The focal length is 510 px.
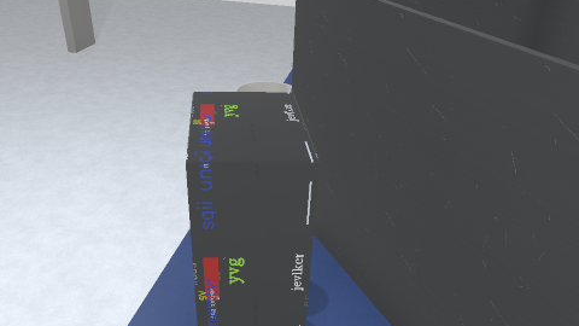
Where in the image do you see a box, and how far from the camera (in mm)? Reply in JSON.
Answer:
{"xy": [250, 242], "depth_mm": 254}

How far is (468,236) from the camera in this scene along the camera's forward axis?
29.0cm

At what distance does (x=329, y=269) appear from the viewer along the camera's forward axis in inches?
17.18

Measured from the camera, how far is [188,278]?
16.45 inches

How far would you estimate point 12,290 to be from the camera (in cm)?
129.5

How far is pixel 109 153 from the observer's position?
6.586ft

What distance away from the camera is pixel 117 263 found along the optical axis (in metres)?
1.410

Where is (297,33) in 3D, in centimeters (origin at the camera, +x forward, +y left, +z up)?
(45.1, -0.6, 10.9)

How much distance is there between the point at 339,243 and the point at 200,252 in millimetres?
206

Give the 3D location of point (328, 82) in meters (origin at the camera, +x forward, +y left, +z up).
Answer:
(0.413, -0.031, 0.062)

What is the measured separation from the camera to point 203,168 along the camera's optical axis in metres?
0.232

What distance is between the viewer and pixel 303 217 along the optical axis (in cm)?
25.1
